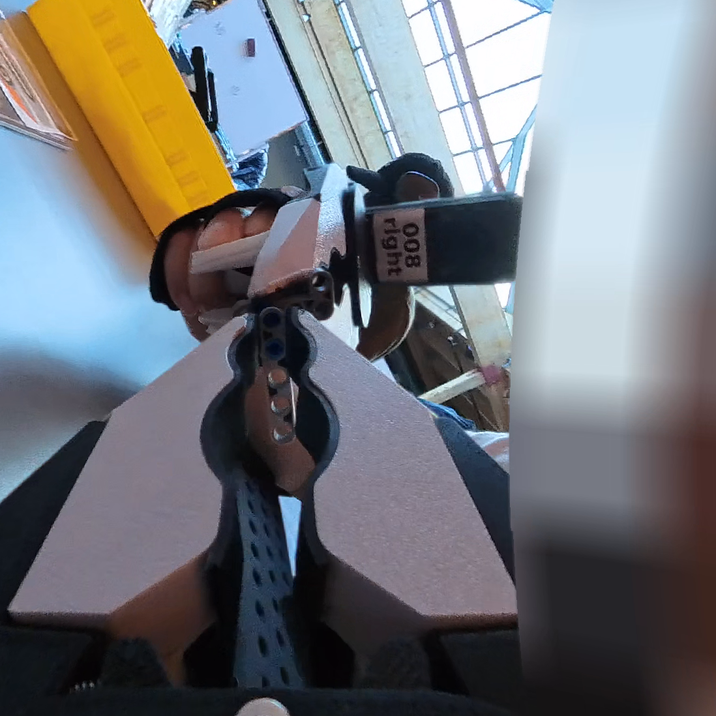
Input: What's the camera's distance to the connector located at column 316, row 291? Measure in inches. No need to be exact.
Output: I'd say 6 inches.
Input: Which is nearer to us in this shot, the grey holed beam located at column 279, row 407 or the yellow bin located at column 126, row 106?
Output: The closer one is the grey holed beam.
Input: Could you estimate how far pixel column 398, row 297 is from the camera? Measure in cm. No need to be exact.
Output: It's about 43 centimetres away.
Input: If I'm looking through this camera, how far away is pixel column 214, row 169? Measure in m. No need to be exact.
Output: About 0.53 metres.
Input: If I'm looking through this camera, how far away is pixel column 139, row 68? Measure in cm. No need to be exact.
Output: Somewhere near 49 centimetres.
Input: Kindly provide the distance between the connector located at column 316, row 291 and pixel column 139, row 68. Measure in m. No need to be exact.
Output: Roughly 0.46 metres in a straight line.
